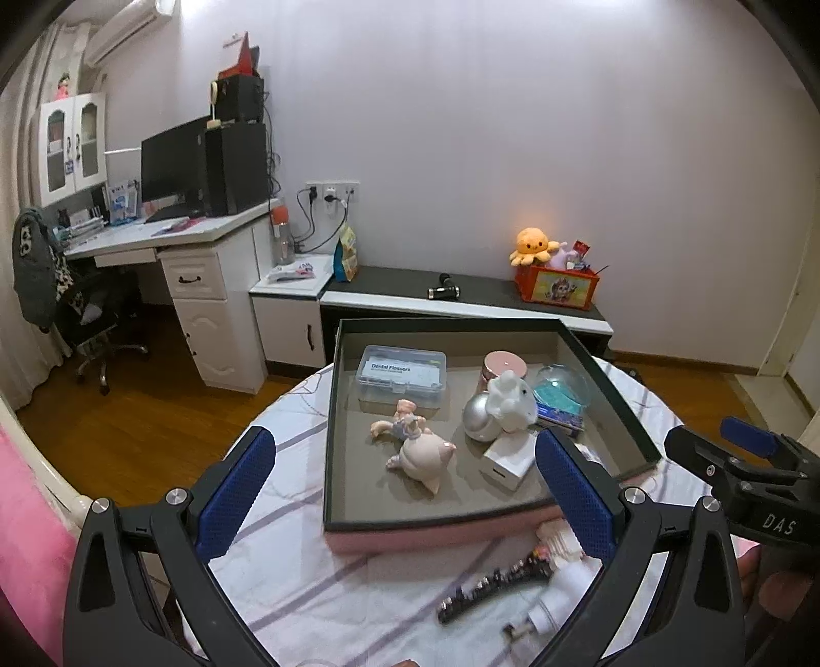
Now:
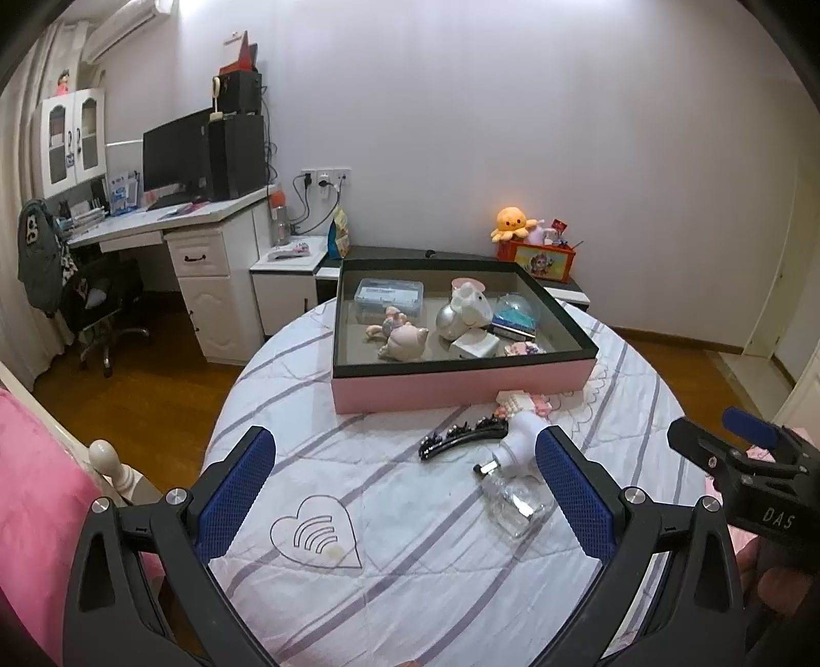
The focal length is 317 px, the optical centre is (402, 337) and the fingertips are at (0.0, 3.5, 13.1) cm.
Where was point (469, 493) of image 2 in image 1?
[495, 655]
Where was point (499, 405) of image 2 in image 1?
[540, 541]
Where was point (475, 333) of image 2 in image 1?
[514, 437]
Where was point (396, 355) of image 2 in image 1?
[410, 474]
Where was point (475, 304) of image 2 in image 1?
[519, 406]
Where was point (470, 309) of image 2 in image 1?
[513, 415]
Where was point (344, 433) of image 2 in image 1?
[343, 586]
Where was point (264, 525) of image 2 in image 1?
out of view
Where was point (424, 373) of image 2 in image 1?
[447, 525]
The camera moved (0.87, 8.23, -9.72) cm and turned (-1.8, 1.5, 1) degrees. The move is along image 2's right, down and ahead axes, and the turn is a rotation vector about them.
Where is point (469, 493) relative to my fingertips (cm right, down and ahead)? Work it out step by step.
In image 1: (495, 655)
Lens distortion: too large to triangulate
Estimated depth ~ 22.6 cm
Right of the camera ~ 5.3 cm
Down from the camera ~ 12.4 cm
Offset = (right, down, depth) - fingertips = (5.3, 12.4, 22.6) - (0.0, 3.5, 13.1) = (5.3, 8.9, 9.5) cm
Between the fingers? no
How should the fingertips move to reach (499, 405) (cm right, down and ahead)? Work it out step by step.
In image 1: (540, 541)
Lens distortion: too large to triangulate
Estimated depth ~ 29.5 cm
Right of the camera ~ 9.6 cm
Down from the camera ~ 6.6 cm
Offset = (right, down, depth) - fingertips = (9.6, 6.6, 29.5) - (0.0, 3.5, 13.1) = (9.6, 3.1, 16.4) cm
Between the fingers? no
